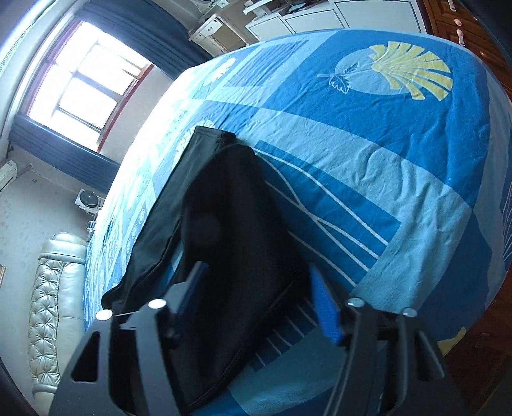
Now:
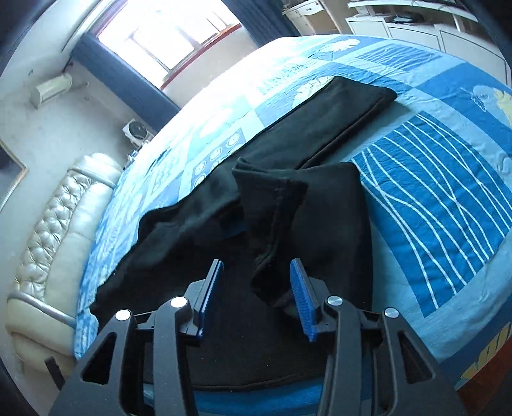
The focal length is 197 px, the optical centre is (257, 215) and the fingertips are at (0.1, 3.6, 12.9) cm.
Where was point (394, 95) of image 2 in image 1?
[230, 136]
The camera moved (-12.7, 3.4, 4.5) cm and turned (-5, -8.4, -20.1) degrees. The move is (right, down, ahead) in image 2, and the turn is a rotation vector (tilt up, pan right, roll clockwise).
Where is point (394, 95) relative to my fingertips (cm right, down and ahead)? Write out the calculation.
In image 1: (230, 136)
Lens distortion: too large to triangulate
Estimated depth ≈ 16.0 cm
Right of the camera ≈ 16.4 cm
Down from the camera ≈ -14.4 cm
From the fingertips = (right, down, depth) − fingertips = (16.4, -14.4, 16.0) − (0.1, 3.6, 12.9) = (16.3, -18.0, 3.1) cm
Between the fingers? no
